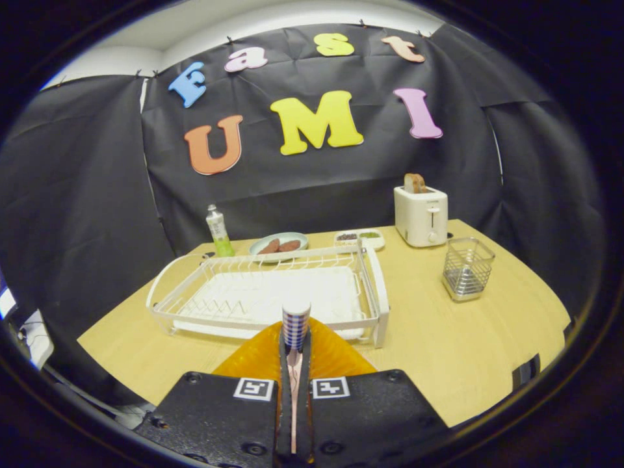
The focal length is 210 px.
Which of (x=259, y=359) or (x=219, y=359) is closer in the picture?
(x=259, y=359)

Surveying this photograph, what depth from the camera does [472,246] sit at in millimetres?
492

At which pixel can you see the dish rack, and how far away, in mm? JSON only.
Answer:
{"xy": [263, 292], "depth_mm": 455}

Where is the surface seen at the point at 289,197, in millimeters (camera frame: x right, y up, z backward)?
(-94, 179, -875)

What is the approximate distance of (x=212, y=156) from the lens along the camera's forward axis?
0.825m

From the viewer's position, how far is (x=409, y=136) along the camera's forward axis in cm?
73.5

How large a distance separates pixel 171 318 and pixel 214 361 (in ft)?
0.380

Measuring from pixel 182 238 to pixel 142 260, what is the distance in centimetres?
26.3

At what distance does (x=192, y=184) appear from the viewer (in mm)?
867

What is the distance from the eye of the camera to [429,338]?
0.812ft

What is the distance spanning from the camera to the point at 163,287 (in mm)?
535

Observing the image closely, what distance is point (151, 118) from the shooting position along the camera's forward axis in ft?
2.283

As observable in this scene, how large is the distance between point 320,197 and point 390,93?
664 millimetres

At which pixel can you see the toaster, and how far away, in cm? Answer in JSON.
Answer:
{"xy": [421, 216], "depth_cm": 52.9}

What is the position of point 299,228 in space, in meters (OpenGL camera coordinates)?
(-0.052, 0.028, -0.918)

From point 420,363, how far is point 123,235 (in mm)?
1140

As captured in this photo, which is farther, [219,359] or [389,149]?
[389,149]

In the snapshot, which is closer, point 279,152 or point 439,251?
point 439,251

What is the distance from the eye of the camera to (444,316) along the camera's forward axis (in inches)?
11.14

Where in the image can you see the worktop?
[458, 351]
